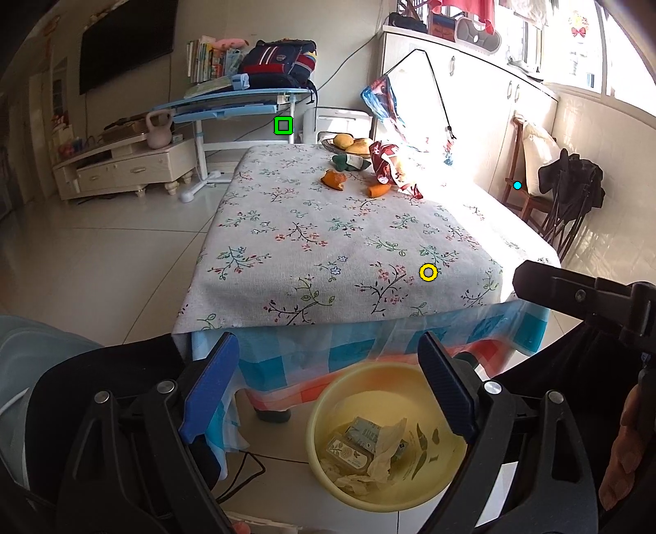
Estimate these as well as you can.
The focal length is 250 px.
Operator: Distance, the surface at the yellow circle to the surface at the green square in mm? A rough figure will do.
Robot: Roughly 1460 millimeters.
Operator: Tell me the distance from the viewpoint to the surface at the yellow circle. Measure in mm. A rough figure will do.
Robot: Roughly 229 millimeters.
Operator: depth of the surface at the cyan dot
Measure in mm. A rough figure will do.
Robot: Roughly 1131 millimeters.
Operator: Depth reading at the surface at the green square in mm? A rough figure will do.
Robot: Roughly 1352 millimeters.
